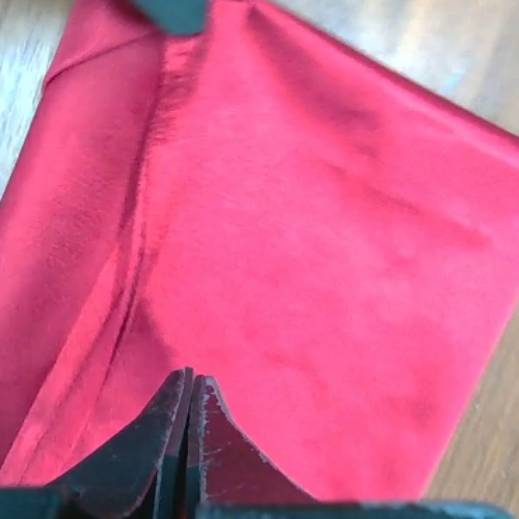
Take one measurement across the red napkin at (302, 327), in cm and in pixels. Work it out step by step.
Physical span ≈ 18.8 cm
Endpoints: (0, 208), (470, 394)
Apparent span = √((470 - 0)² + (394 - 208)²) = 505 px
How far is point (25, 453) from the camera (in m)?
0.176
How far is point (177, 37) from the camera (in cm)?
16.9
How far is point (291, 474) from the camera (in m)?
0.207
